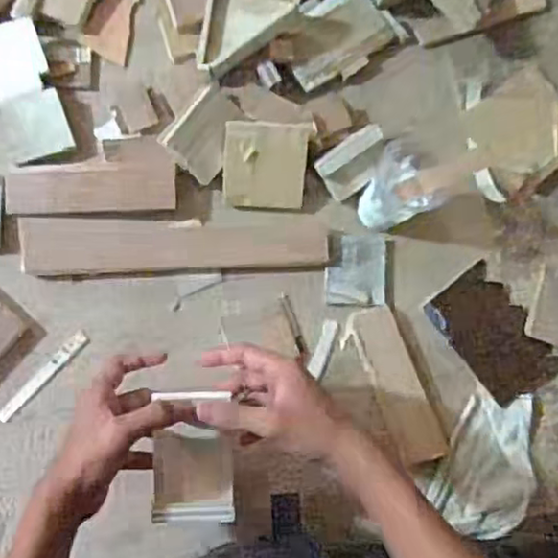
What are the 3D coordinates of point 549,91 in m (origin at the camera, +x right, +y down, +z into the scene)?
(0.294, -0.204, 0.763)

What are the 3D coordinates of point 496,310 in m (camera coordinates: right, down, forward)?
(0.226, 0.034, 0.708)

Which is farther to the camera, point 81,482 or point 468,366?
point 468,366

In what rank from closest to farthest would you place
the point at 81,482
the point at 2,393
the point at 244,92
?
the point at 81,482 → the point at 2,393 → the point at 244,92

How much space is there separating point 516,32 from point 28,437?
690mm

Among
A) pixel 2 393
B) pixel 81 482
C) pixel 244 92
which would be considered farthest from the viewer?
pixel 244 92

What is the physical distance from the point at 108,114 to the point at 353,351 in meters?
0.360

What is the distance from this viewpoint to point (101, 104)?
699mm

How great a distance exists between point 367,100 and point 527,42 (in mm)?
193

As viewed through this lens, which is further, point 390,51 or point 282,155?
point 390,51

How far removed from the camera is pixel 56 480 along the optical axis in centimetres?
44.6

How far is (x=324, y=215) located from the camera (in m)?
0.689

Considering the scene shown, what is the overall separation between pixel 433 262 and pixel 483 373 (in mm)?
126

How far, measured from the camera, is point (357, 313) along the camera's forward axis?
2.230 feet

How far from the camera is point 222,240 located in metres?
0.688

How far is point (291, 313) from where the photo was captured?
67.3 cm

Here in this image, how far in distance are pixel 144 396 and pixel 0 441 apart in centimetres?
19.2

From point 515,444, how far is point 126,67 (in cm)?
57.3

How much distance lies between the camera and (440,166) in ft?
2.400

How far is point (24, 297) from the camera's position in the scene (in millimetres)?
646

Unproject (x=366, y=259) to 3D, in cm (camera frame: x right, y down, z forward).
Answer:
(8.9, -1.9, 68.8)

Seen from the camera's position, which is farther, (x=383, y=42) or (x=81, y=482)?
(x=383, y=42)

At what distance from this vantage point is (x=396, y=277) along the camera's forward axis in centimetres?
69.9
